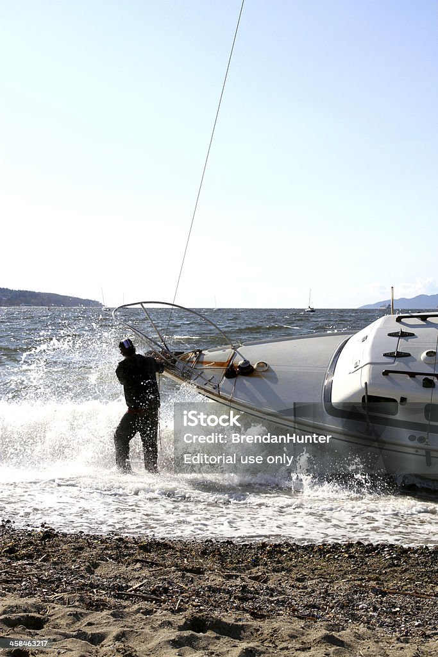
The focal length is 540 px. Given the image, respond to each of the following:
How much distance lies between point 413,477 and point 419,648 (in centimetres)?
395

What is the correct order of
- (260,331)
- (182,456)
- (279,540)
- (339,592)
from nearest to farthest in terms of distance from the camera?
(339,592), (279,540), (182,456), (260,331)

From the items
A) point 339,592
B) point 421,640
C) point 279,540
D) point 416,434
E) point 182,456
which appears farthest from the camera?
point 182,456

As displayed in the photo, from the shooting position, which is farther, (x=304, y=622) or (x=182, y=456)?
(x=182, y=456)

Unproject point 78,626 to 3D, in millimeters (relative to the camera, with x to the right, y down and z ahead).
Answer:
(-860, 1823, 3326)

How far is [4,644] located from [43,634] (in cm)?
25

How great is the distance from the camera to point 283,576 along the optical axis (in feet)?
14.7

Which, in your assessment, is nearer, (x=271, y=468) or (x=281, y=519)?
(x=281, y=519)

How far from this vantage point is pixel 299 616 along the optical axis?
12.1 ft

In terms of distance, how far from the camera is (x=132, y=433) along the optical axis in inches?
318

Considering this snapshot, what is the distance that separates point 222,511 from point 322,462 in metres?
1.79

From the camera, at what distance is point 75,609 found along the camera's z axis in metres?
3.58

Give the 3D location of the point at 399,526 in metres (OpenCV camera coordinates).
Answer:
(1.99, 2.17, 5.97)

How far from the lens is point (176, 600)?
386 centimetres

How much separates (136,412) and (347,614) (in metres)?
4.84

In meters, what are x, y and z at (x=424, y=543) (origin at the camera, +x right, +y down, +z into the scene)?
(2.08, 2.17, 5.50)

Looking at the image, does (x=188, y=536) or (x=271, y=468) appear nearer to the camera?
(x=188, y=536)

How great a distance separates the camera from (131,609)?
365 cm

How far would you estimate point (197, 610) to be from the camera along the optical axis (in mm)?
3678

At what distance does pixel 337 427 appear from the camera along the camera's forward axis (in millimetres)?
7230

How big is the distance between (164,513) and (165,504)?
13.1 inches

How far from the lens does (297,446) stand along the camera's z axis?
25.0ft

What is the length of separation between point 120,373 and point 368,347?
3.61m
